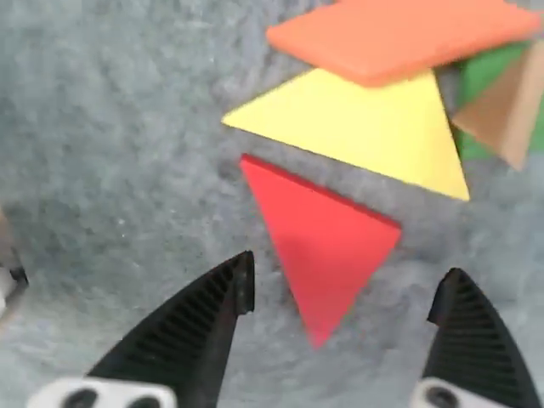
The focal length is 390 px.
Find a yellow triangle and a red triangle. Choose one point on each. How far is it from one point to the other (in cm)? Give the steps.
Yellow triangle: pixel (389, 131), depth ≈ 14.0 cm
Red triangle: pixel (331, 241), depth ≈ 15.8 cm
Offset in the image plane ≈ 4.6 cm
Depth offset = 15.8 − 14.0 = 1.8 cm
Straight-line distance = √(offset in the image plane² + depth offset²) = √(4.6² + 1.8²) = 4.9 cm
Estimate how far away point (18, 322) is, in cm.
17.9
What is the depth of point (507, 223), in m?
0.17
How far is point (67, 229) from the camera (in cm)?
15.7
